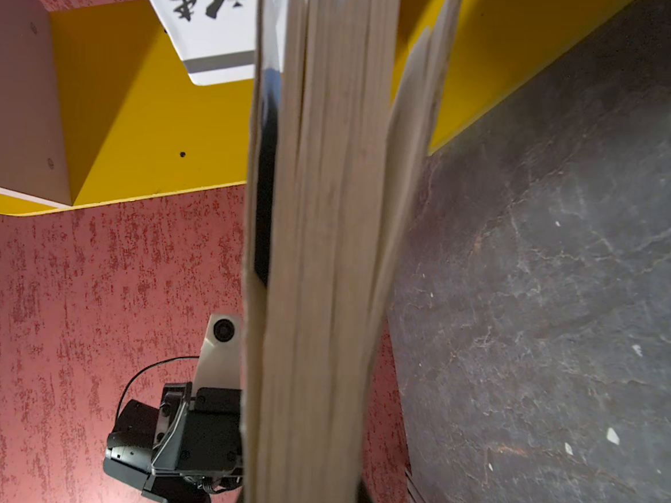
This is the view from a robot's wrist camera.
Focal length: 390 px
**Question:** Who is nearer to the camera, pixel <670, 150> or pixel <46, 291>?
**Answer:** Between pixel <670, 150> and pixel <46, 291>, the lens is nearest to pixel <670, 150>.

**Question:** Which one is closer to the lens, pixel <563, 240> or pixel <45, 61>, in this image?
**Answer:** Of pixel <563, 240> and pixel <45, 61>, the lower depth value goes to pixel <563, 240>.

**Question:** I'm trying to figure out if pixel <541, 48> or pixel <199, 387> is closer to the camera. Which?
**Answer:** Of pixel <541, 48> and pixel <199, 387>, nearest the camera position is pixel <541, 48>.

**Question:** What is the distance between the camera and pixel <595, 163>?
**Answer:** The estimated depth of pixel <595, 163> from the camera is 0.231 m.

